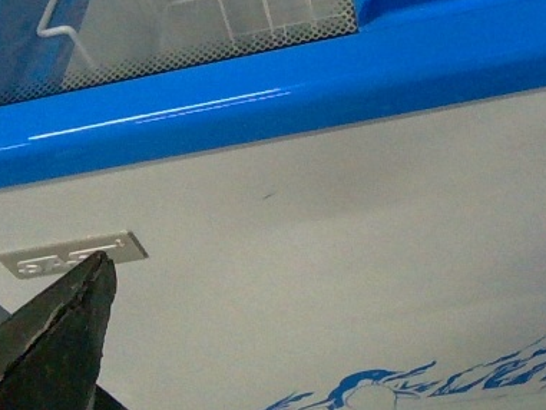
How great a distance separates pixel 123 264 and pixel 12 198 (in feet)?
0.22

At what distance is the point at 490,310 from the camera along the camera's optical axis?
351mm

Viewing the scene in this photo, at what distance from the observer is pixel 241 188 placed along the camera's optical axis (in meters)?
0.25

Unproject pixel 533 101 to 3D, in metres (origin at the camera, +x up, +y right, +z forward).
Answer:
(0.041, 0.103, 0.220)

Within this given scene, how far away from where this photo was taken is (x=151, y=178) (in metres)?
0.25

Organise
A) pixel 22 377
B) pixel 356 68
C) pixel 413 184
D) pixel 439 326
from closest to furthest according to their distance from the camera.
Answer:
pixel 22 377 → pixel 356 68 → pixel 413 184 → pixel 439 326

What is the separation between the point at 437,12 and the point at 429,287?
16.3cm

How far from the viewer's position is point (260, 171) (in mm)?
246

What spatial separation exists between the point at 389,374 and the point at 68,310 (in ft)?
1.23

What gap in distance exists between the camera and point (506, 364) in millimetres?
421

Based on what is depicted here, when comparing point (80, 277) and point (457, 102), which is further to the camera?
point (457, 102)

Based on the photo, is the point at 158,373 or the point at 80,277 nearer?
the point at 80,277

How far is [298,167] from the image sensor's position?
0.24m

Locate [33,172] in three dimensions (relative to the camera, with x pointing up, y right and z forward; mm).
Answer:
(14, -99, 239)

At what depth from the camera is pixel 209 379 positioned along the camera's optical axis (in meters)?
0.41

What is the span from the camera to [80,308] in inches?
3.41

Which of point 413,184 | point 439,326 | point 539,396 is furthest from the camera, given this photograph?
point 539,396

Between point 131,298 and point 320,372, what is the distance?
155 millimetres

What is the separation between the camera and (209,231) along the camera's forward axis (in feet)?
0.91

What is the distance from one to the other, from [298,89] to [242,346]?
0.21 m

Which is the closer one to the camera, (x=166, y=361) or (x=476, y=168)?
(x=476, y=168)

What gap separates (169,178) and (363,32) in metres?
0.10

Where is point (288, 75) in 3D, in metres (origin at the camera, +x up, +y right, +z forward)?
(0.050, 0.006, 0.215)
